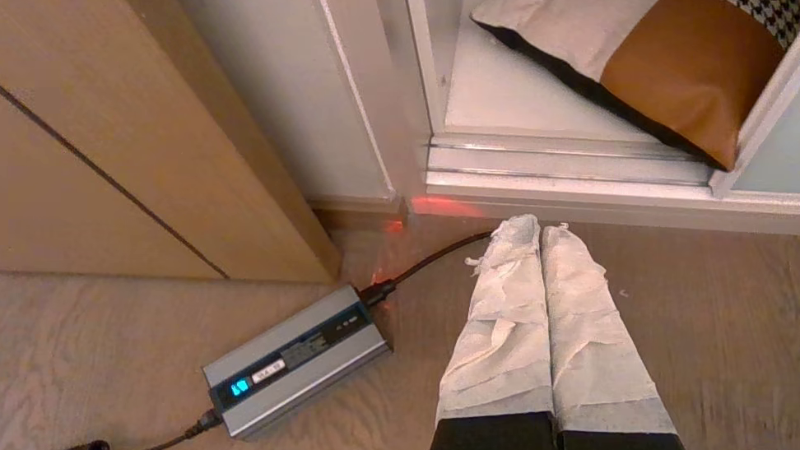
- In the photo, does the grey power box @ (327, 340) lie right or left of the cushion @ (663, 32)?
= left
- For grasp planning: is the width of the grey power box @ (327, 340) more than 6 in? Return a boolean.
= false
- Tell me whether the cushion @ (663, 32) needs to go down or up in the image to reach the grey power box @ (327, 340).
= down
